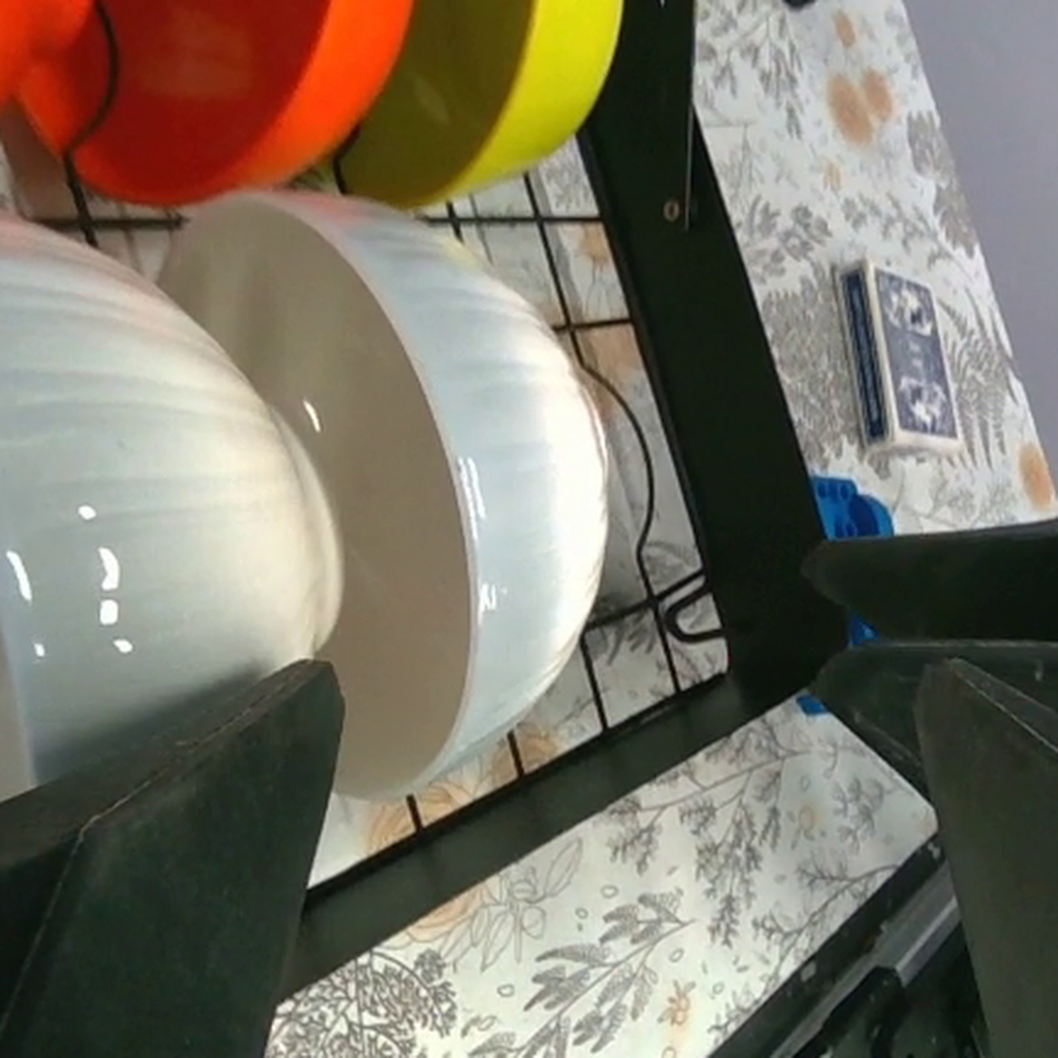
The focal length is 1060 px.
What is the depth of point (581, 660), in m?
0.34
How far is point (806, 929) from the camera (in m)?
0.40
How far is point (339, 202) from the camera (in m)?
0.19
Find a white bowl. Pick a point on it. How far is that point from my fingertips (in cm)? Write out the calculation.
Where the fingertips would meet: at (633, 671), depth ≈ 14.9 cm
White bowl: at (402, 356), depth ≈ 16.6 cm
Forward = object depth - fingertip depth = 16.6 - 14.9 = 1.7 cm
Right of the fingertips ≈ -3.7 cm
Down from the fingertips ≈ -4.7 cm
Total distance = √(forward² + right² + down²) = √(1.7² + (-3.7)² + (-4.7)²) = 6.2 cm
